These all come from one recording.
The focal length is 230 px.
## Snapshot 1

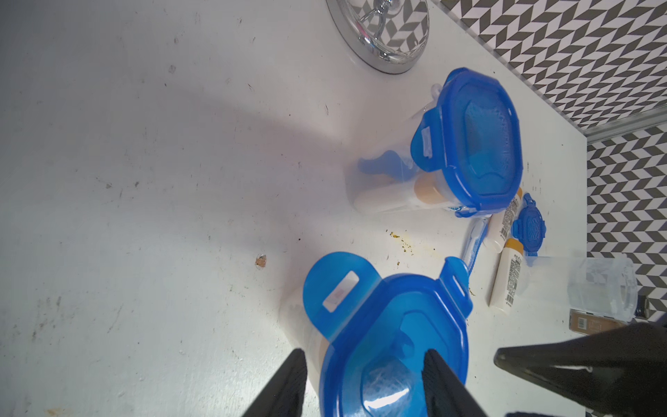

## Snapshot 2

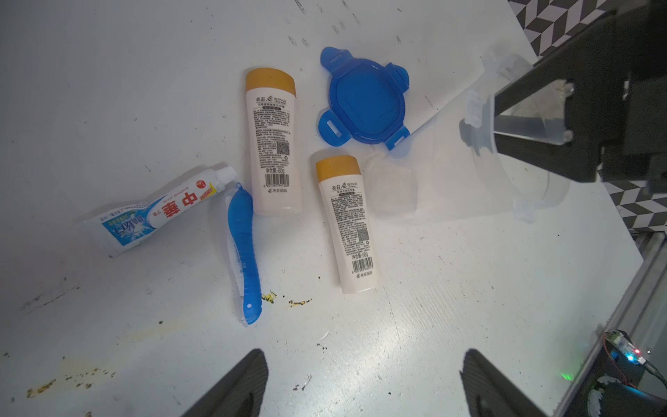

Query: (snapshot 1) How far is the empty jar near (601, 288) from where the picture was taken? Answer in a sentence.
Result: The empty jar near (601, 288) sits 318 mm from the camera.
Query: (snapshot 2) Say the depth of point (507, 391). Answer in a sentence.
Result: Relative to the camera, point (507, 391) sits at a depth of 70 mm.
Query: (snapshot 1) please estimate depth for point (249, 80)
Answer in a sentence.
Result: The range from the camera to point (249, 80) is 221 mm.
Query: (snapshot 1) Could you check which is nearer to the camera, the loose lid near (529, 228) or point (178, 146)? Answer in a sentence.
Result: Looking at the loose lid near (529, 228) and point (178, 146), the camera sits closer to point (178, 146).
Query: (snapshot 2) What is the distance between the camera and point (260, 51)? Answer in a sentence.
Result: Point (260, 51) sits 226 mm from the camera.
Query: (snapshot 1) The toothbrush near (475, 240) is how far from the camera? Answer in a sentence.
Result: The distance between the lens and the toothbrush near (475, 240) is 364 mm.
